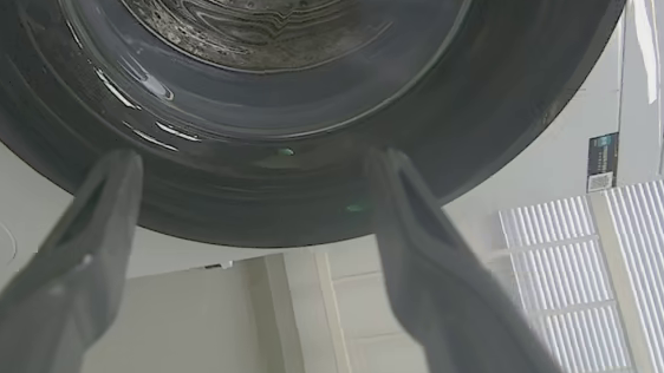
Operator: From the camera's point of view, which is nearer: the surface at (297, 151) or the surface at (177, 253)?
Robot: the surface at (297, 151)
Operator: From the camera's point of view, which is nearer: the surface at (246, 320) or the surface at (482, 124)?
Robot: the surface at (482, 124)
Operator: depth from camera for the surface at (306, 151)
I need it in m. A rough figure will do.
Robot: 0.49 meters
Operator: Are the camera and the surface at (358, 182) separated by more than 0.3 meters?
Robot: yep
